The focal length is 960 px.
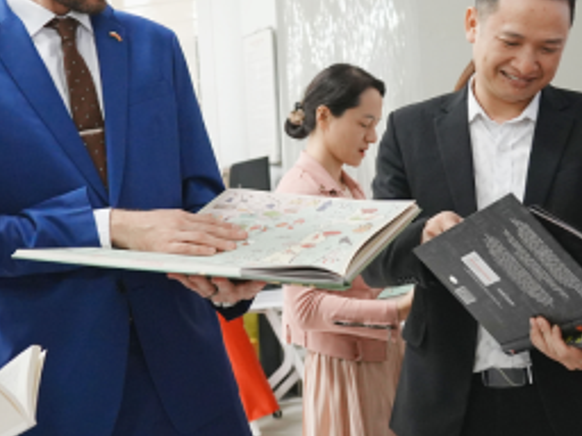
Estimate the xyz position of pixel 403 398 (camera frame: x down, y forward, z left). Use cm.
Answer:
(31, 170, -20)

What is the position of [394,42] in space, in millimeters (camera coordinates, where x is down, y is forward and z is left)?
(-1082, 5825, -634)

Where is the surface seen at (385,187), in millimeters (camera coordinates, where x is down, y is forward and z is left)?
(-58, 1770, -174)

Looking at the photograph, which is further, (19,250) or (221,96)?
(221,96)

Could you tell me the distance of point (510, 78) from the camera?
159 cm

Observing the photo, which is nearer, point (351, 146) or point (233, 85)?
point (351, 146)

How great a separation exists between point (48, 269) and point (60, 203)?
10 cm

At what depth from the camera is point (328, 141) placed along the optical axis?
108 inches

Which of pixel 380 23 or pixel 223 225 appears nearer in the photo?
pixel 223 225

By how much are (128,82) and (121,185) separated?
178mm

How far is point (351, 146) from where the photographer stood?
108 inches

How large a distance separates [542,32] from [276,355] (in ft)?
17.1

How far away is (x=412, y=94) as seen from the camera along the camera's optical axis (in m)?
5.79

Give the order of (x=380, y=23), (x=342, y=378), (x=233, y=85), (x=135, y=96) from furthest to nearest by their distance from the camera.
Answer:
(x=233, y=85) > (x=380, y=23) > (x=342, y=378) > (x=135, y=96)

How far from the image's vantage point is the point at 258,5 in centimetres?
704

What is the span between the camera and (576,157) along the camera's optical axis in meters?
1.58

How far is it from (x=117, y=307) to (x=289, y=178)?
4.27ft

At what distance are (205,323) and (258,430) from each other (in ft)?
12.9

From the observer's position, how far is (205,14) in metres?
7.58

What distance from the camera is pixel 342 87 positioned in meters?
2.73

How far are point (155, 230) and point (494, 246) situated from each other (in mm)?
472

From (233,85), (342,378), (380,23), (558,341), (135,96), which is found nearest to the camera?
(558,341)

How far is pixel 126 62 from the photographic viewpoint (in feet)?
5.30
